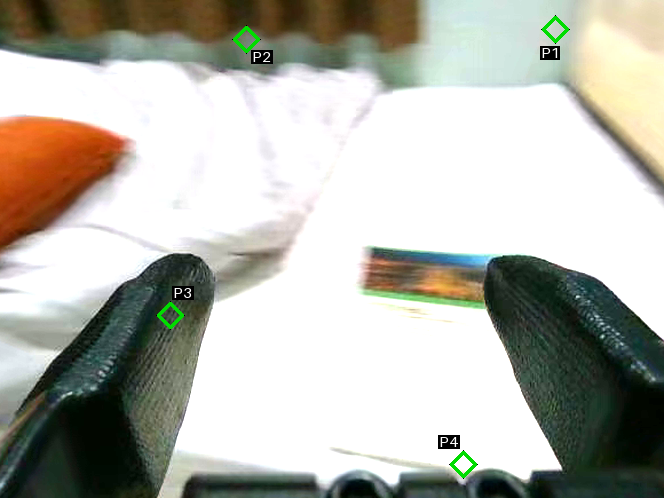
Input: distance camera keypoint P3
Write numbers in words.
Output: seventy-four millimetres
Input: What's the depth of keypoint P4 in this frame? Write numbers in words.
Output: one hundred ninety-five millimetres
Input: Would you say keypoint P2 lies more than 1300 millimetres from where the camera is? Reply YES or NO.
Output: NO
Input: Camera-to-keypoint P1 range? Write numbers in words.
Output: seven hundred sixty millimetres
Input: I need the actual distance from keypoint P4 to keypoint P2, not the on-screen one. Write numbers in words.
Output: seven hundred eighty-eight millimetres
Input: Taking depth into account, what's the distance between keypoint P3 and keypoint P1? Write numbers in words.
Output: eight hundred seventy-four millimetres
